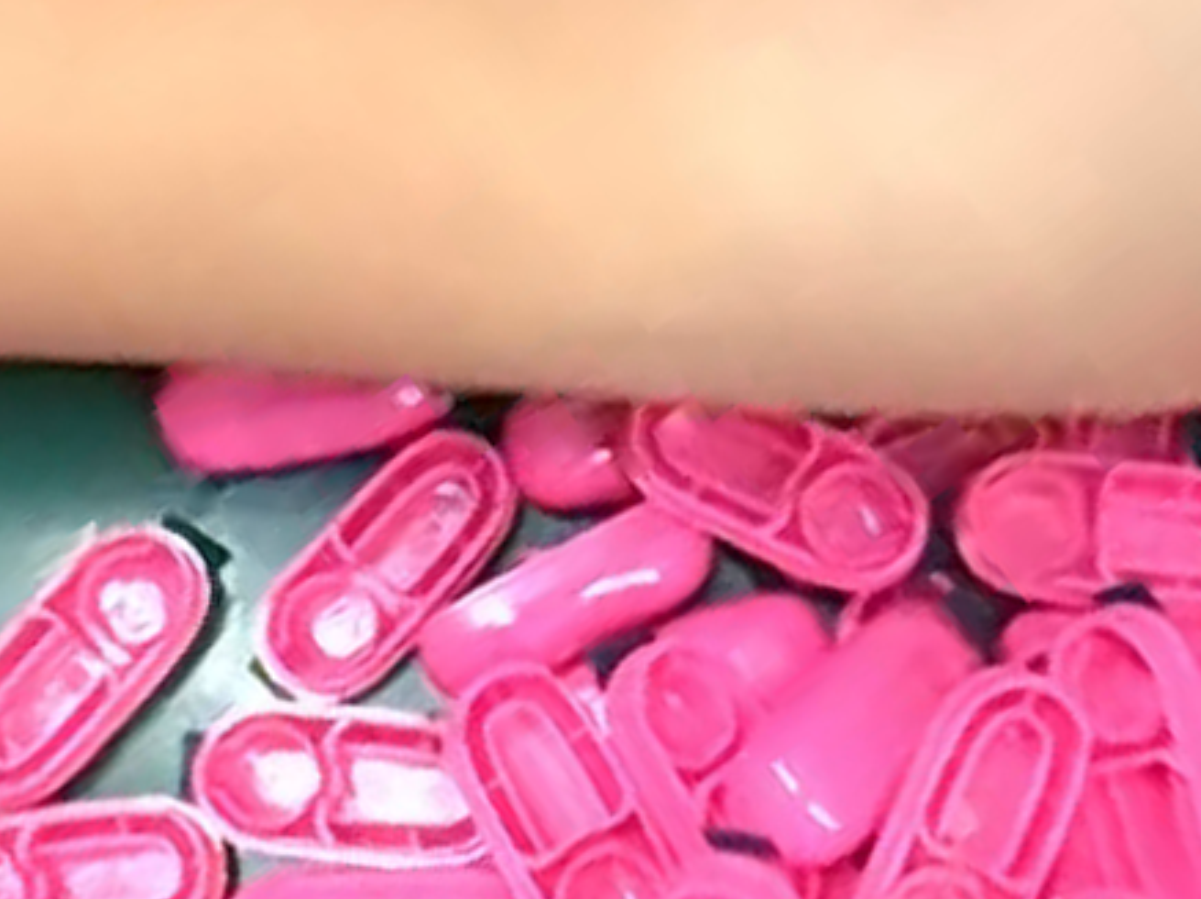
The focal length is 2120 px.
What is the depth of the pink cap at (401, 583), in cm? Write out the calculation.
Endpoints: (495, 450), (278, 687)
Real size ≈ 3.6 cm
Size in pixels = sqrt((495 - 278)^2 + (687 - 450)^2) = 321 px
Distance from the camera = focal length * real size / size in pixels = 2120 * 3.6 / 321 = 23.8 cm
